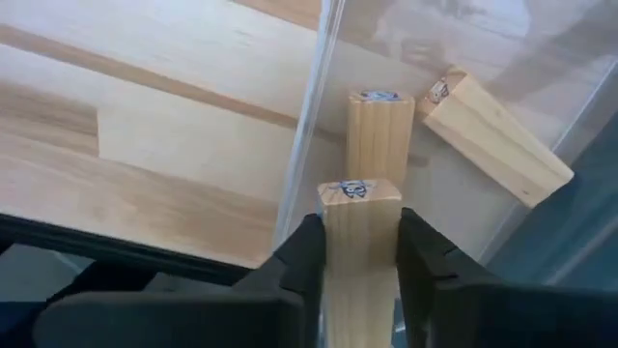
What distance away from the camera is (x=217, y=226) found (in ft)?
0.618

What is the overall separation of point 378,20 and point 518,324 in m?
0.122

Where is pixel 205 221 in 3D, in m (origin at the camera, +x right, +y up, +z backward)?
(-0.065, -0.028, -0.186)

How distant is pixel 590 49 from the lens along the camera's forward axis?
0.136 metres

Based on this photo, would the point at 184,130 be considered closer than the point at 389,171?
No

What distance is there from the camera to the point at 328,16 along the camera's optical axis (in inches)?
5.05

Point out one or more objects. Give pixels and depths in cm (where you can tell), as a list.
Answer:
- wood stick (359, 252): 9.5 cm
- clear bin (308, 126)

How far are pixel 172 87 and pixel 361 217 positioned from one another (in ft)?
0.354

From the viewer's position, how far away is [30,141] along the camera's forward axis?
15.5 centimetres

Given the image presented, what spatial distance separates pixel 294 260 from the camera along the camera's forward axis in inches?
2.78

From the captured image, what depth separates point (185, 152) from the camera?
6.32 inches

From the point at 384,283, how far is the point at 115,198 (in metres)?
0.156

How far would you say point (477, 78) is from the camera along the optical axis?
0.468ft

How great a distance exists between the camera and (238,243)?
0.643 ft

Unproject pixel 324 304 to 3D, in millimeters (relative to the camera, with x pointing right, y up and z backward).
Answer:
(4, -42, -102)

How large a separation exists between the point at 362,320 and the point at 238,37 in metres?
0.121

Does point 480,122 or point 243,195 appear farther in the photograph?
point 243,195

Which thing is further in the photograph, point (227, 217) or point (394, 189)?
point (227, 217)
